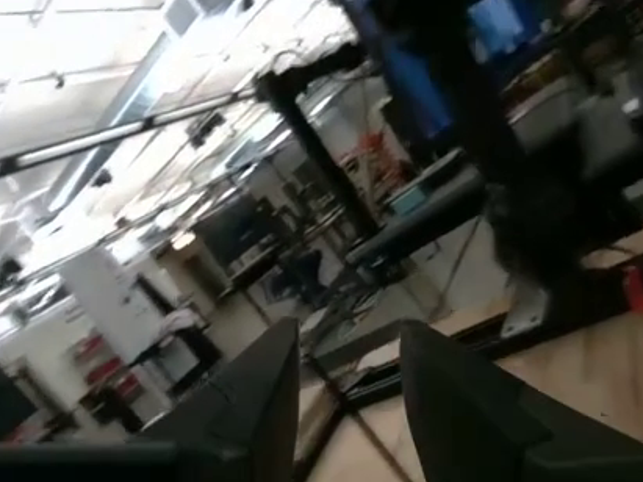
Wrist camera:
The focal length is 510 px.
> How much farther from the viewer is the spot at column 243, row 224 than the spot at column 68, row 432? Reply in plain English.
Subtracting the depth of the spot at column 68, row 432 from that of the spot at column 243, row 224 gives 1.44 m.
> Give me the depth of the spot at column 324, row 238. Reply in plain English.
The spot at column 324, row 238 appears at a camera distance of 4.78 m.
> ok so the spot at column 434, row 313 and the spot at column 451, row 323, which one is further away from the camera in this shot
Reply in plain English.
Between the spot at column 434, row 313 and the spot at column 451, row 323, the one lying at greater depth is the spot at column 434, row 313.
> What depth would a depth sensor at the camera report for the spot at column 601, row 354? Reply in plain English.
Measured from the camera, the spot at column 601, row 354 is 0.49 m away.
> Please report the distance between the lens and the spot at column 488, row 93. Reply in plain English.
Relative to the camera, the spot at column 488, row 93 sits at a depth of 0.49 m.
